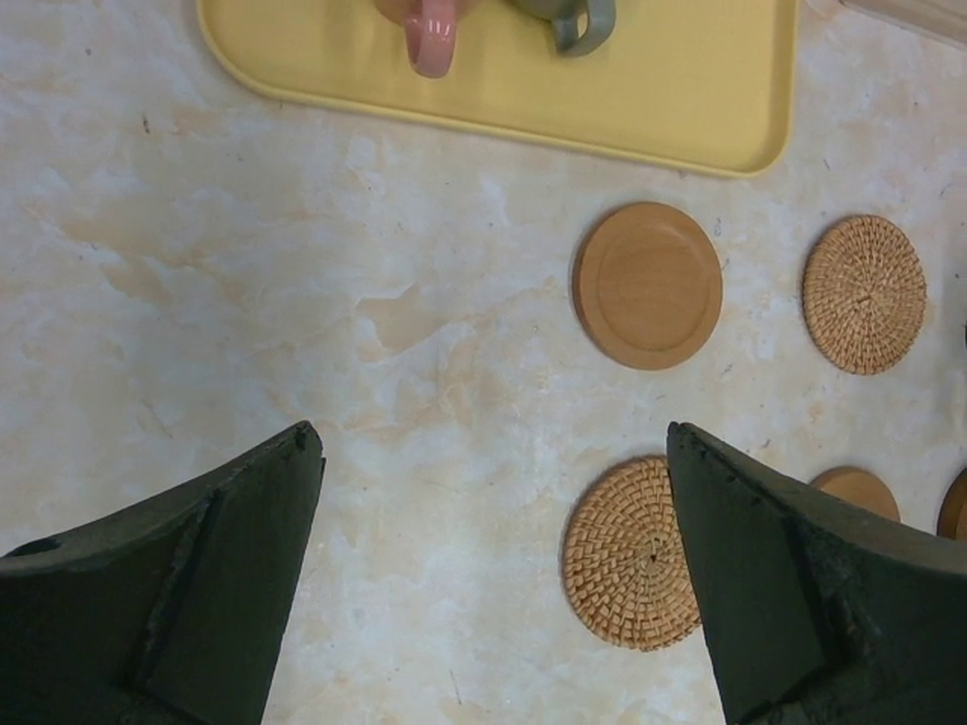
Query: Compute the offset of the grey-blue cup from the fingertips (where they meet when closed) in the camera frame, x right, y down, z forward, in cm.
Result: (3.7, -17.5, 13.8)
